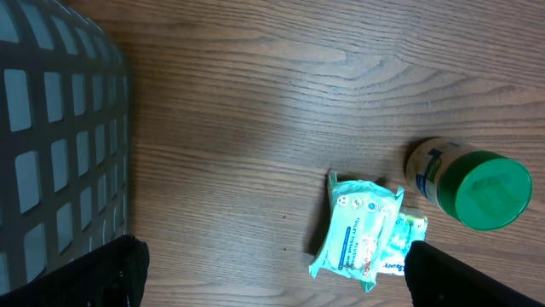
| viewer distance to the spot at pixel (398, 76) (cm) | 28.0 |
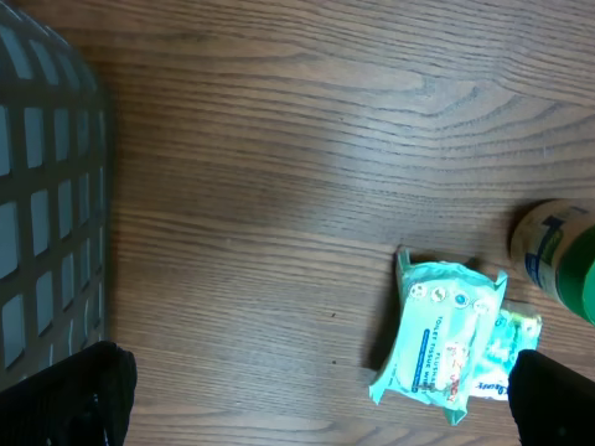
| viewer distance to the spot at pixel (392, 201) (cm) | 29.1 |
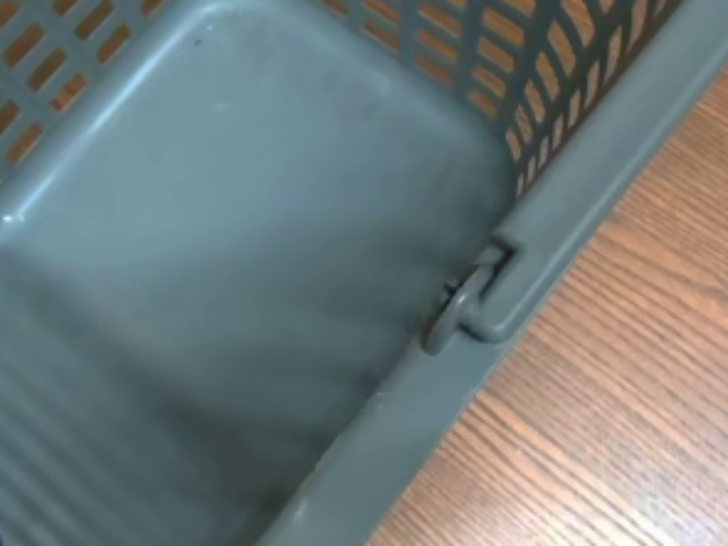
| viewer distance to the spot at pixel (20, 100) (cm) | 40.2 |
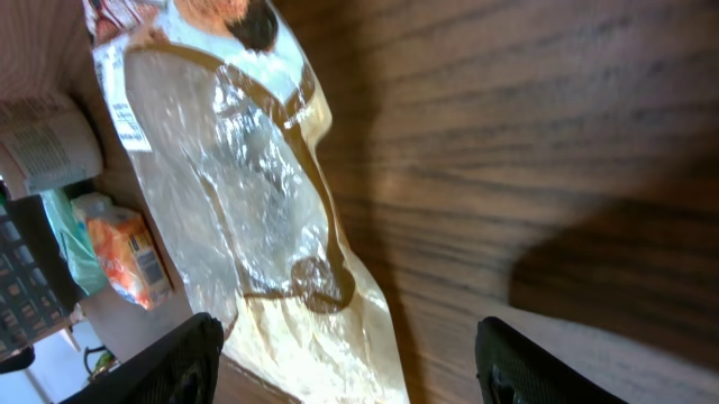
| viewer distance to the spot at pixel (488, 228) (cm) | 9.6 |
